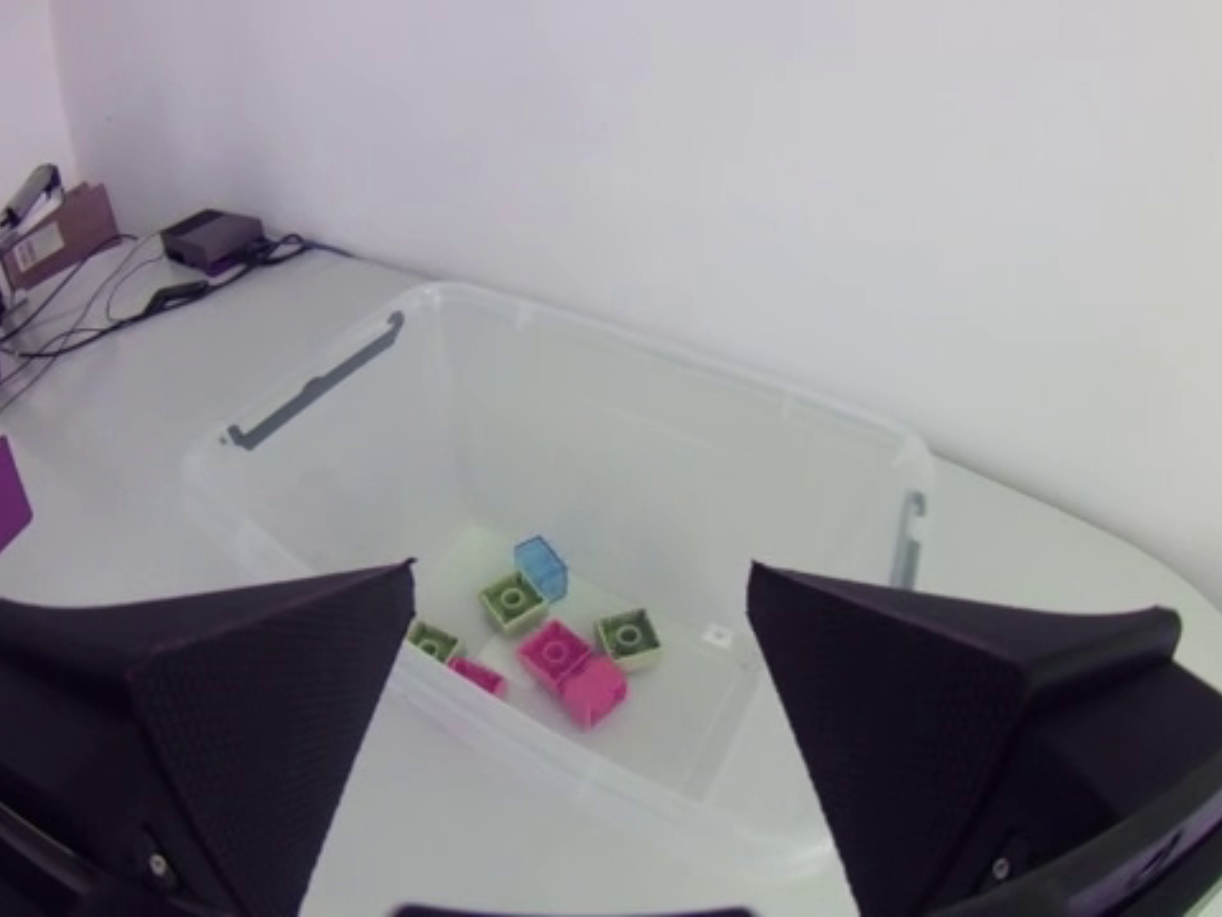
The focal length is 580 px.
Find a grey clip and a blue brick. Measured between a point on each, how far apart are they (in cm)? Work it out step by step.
Grey clip: pixel (316, 383), depth ≈ 26.6 cm
Blue brick: pixel (538, 559), depth ≈ 34.9 cm
Gap in the image plane ≈ 14.6 cm
Depth gap = 34.9 − 26.6 = 8.3 cm
Straight-line distance = √(gap in the image plane² + depth gap²) = √(14.6² + 8.3²) = 16.8 cm
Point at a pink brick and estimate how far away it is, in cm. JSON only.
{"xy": [568, 666], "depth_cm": 30.9}
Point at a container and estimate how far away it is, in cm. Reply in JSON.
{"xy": [637, 383], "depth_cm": 28.7}
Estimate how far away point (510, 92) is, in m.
0.507
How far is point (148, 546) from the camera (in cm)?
37.7
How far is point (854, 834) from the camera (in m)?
0.063
